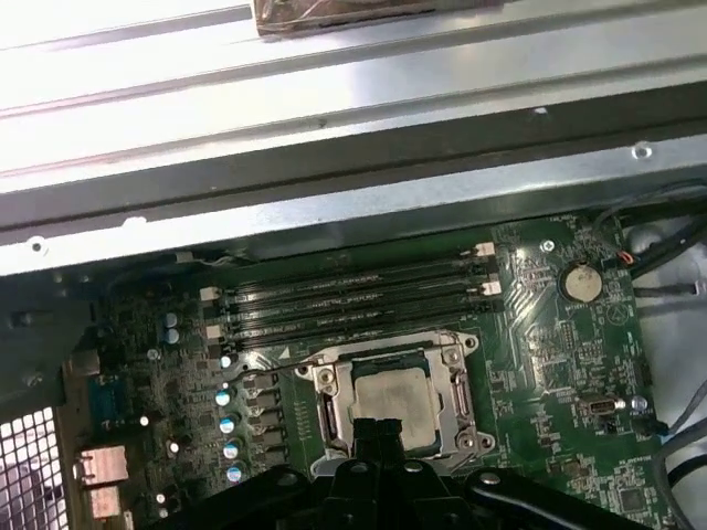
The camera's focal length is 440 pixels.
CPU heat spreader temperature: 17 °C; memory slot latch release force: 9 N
Q: Say how far the surface at (583, 447) is from the cpu at pixel (394, 399). (Unit: centimeters)
A: I get 11.0 cm.
Q: From the camera, how far is the cpu at pixel (394, 399), in centimeters?
A: Depth: 23.4 cm.
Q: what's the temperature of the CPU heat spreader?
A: The CPU heat spreader is at 17 °C.
Q: Relative to the camera, is the surface at (452, 501) nearer than the surface at (620, 463)?
A: yep
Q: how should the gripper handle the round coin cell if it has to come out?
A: Release its retaining clip first, then lift it gently by the edge without prying against the board.
Q: What's the camera's distance to the surface at (56, 175), in centimeters?
A: Around 27.4 cm.
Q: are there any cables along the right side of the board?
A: Yes, several black cables run along the right side.
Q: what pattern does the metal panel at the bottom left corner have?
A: a grid of square holes
